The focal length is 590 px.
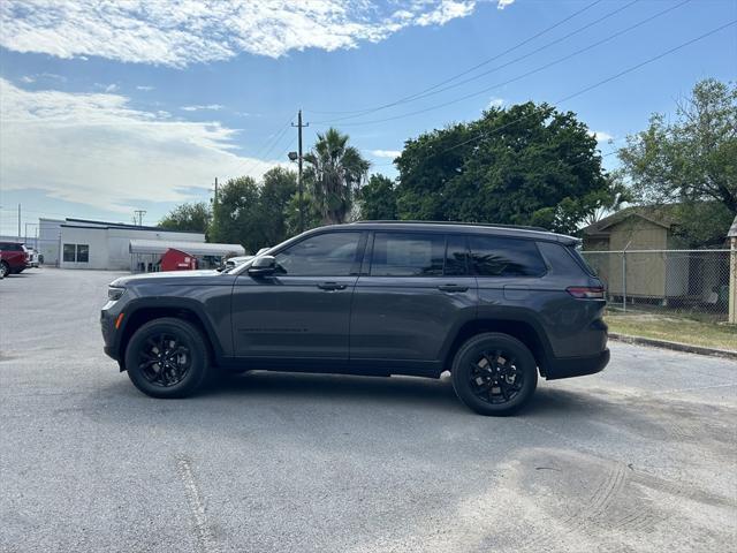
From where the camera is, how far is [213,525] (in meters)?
3.34

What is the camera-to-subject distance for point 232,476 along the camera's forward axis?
13.2ft

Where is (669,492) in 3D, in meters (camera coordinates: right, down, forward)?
(2.08, 1.49, 4.07)

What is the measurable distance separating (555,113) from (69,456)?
24901 millimetres

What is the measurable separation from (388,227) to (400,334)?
3.60ft

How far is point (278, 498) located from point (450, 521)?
1082 mm

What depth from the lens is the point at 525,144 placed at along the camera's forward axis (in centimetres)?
2559

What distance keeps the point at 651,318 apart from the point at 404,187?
16.4m

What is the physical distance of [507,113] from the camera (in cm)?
2638

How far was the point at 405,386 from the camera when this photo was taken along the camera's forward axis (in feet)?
22.5

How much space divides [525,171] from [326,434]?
67.6ft

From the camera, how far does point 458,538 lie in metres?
3.30

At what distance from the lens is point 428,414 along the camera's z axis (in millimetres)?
5684

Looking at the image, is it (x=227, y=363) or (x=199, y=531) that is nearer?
(x=199, y=531)

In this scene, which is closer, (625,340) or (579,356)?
(579,356)

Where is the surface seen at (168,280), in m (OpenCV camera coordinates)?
(-2.02, 0.04, 5.98)

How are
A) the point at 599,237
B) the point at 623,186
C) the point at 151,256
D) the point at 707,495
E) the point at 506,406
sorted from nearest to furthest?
the point at 707,495 → the point at 506,406 → the point at 623,186 → the point at 599,237 → the point at 151,256

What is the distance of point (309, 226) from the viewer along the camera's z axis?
39.5 metres

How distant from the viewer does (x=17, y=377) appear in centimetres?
680

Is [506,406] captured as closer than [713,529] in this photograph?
No

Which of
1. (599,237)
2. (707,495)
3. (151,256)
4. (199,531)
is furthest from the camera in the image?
(151,256)

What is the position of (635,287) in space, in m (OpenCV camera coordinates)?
(9.37, 0.38, 20.75)

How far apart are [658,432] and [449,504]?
2.78 m
